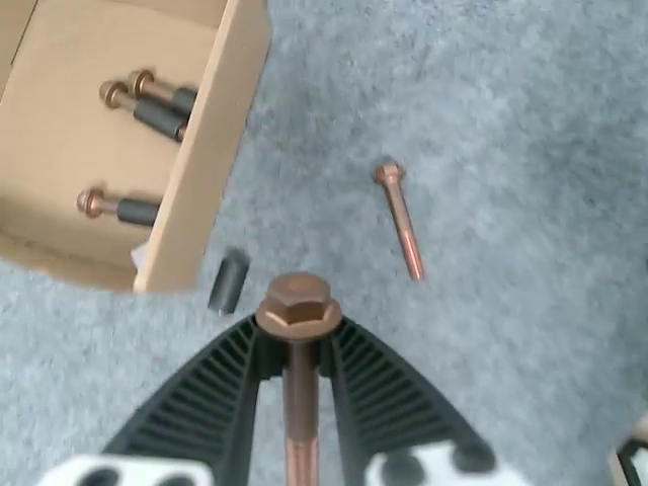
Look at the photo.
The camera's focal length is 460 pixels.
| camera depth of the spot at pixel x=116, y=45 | 329 mm. |
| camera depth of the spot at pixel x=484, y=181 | 293 mm. |
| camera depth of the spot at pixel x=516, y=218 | 289 mm. |
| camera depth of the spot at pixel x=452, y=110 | 299 mm. |
